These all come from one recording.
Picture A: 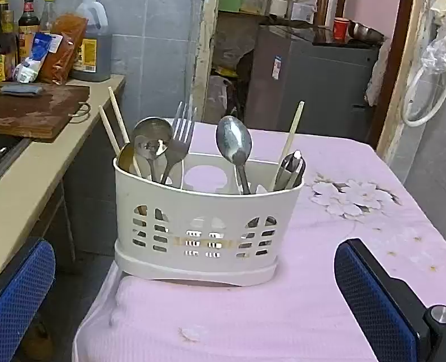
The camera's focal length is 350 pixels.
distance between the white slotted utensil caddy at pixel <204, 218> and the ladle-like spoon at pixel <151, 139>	94 mm
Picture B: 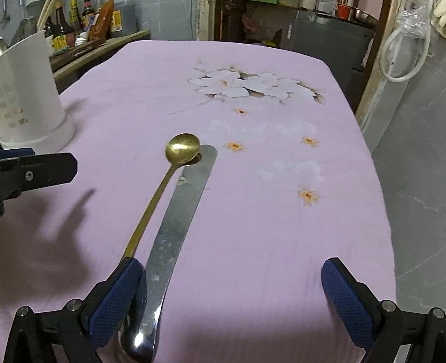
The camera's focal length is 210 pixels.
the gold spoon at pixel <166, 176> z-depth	150 mm
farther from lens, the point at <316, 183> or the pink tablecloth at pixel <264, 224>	The point at <316, 183>
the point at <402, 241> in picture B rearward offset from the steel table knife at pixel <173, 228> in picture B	381 mm
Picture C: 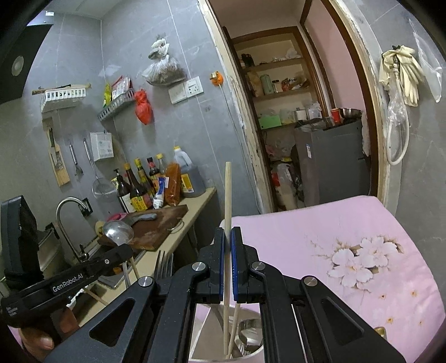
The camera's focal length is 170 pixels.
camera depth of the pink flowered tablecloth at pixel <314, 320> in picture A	345 mm
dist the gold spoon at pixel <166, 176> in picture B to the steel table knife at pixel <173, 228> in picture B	44 mm
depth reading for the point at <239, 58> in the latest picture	1632 mm
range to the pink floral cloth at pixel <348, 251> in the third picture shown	268 mm
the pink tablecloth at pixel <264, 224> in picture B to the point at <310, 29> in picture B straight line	1150 mm
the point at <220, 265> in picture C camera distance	81 mm
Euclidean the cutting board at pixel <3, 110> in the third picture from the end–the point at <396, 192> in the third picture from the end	785 mm
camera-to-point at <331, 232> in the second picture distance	121 mm
